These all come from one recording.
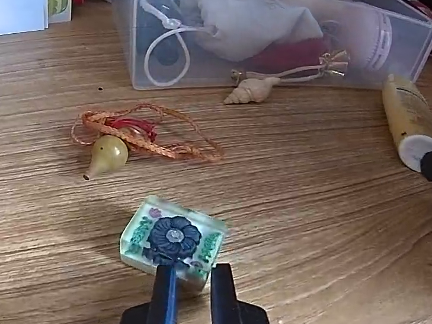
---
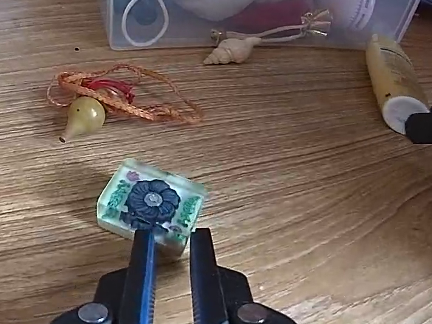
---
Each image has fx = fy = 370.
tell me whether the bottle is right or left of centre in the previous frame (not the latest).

right

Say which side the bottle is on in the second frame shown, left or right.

right

